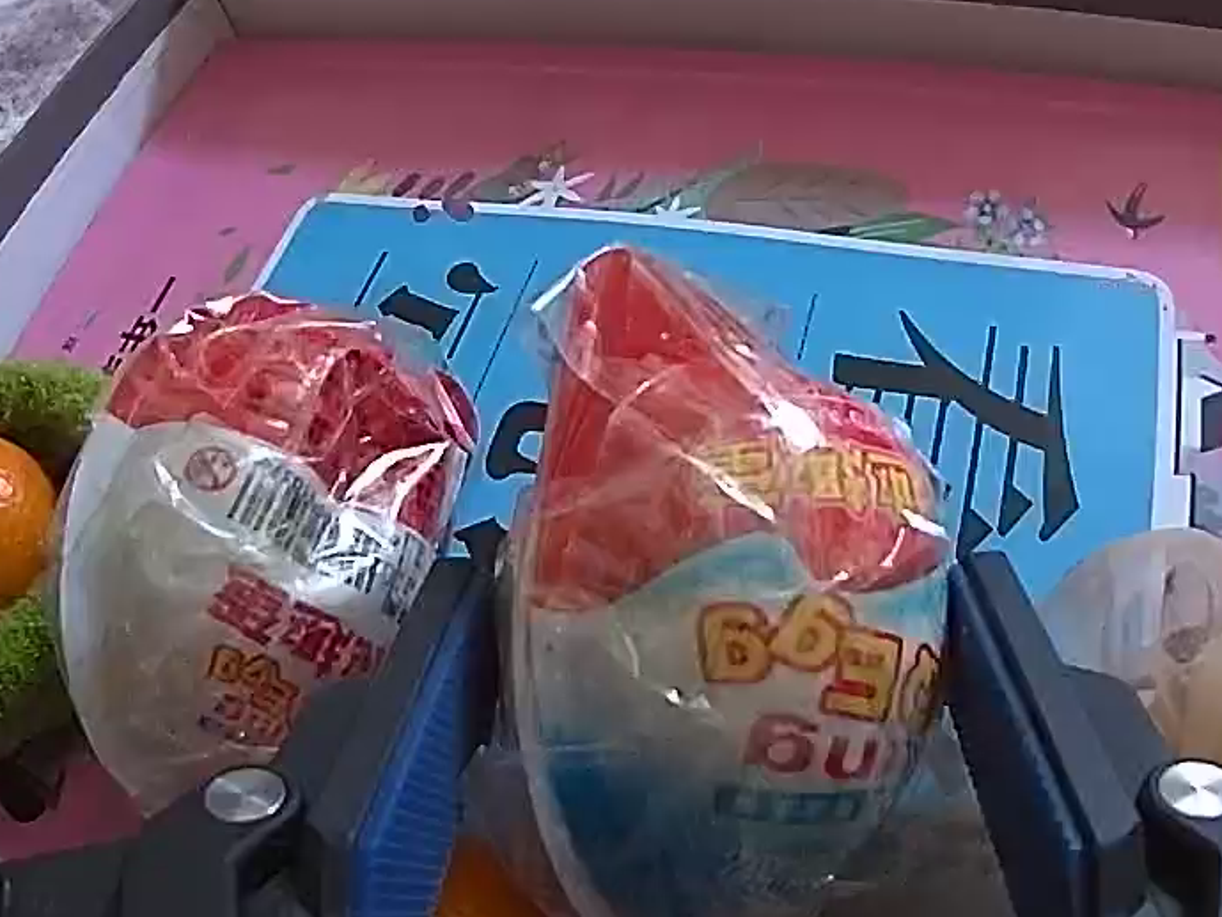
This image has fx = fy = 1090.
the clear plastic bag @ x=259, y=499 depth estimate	11.4 cm
